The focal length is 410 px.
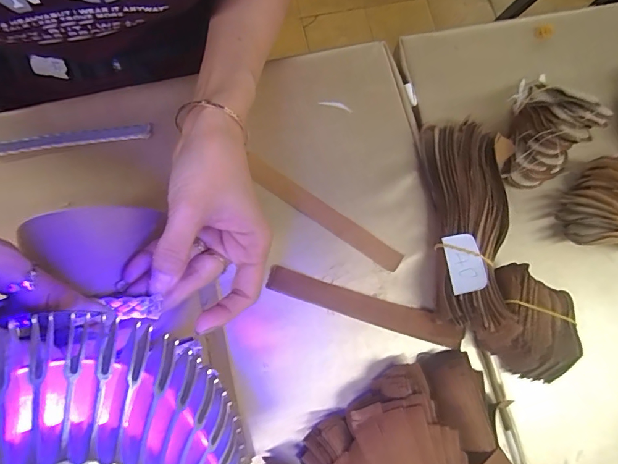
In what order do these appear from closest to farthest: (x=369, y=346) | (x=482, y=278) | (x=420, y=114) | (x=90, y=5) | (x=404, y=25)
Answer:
(x=90, y=5), (x=482, y=278), (x=369, y=346), (x=420, y=114), (x=404, y=25)

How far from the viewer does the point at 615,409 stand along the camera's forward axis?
0.362 metres

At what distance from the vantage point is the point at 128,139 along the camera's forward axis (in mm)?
370

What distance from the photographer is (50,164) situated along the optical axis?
371 mm

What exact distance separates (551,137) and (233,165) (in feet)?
0.867

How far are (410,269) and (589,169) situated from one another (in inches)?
7.29

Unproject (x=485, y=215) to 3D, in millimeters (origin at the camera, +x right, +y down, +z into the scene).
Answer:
(146, -14, 342)

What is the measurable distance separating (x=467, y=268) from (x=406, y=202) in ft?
0.274

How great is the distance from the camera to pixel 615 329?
37.1 cm

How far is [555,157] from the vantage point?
34.4 centimetres

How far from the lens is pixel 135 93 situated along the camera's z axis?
0.377 meters

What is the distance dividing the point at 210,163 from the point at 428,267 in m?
0.220

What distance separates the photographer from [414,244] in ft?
1.220

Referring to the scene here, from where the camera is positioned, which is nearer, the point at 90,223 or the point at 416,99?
the point at 90,223

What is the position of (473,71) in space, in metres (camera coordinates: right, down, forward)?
(0.166, -0.162, 0.410)

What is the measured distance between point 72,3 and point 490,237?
343 mm

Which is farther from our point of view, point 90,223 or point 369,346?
point 369,346

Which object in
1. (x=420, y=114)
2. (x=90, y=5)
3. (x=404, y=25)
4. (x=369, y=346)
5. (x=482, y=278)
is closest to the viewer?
(x=90, y=5)

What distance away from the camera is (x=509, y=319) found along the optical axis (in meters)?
0.307

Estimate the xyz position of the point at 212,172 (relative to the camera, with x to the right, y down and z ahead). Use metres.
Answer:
(-0.058, -0.037, 0.246)

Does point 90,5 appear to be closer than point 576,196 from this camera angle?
Yes

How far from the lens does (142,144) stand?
0.372 m

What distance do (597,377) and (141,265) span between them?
1.244ft
